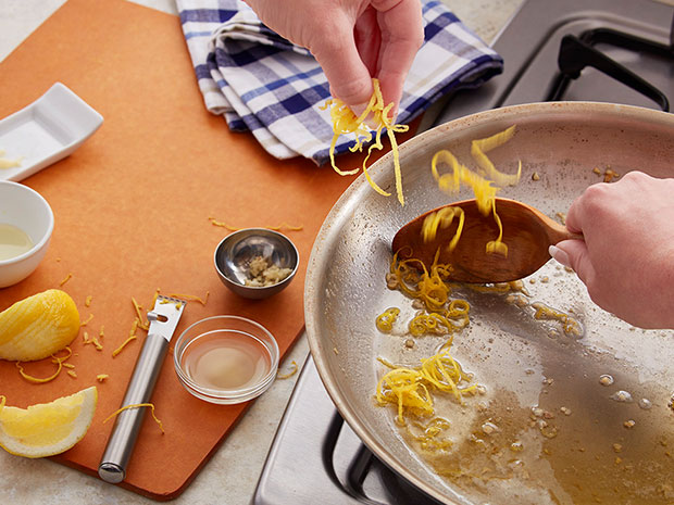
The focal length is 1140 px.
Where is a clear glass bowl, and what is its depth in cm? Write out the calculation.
Location: (226, 360)
Edges: (173, 358), (277, 360)
Size in pixels = √((277 - 173)² + (360 - 358)²) = 104 px
Actual size ≈ 7.4 cm
Distance from the camera = focal length · actual size / size in pixels = 1140 · 7.4 / 104 = 81.1 cm
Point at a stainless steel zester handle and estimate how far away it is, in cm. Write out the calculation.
Location: (133, 415)
Edges: (108, 481), (159, 335)
Size in pixels = √((159 - 108)² + (481 - 335)²) = 155 px
Actual size ≈ 10.4 cm
Distance from the camera = focal length · actual size / size in pixels = 1140 · 10.4 / 155 = 76.5 cm
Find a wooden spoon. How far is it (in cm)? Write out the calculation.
Location: (476, 237)
Edges: (391, 248), (581, 237)
Size in pixels = √((581 - 391)² + (248 - 237)²) = 190 px
Actual size ≈ 12.8 cm
Distance from the camera = focal length · actual size / size in pixels = 1140 · 12.8 / 190 = 76.8 cm
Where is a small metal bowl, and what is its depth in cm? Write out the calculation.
Location: (248, 250)
Edges: (215, 266), (298, 253)
Size in pixels = √((298 - 215)² + (266 - 253)²) = 84 px
Actual size ≈ 6.4 cm
Distance from the camera = focal length · actual size / size in pixels = 1140 · 6.4 / 84 = 86.9 cm
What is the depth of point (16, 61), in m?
1.03
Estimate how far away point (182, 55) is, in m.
1.07
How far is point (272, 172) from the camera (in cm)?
97.0
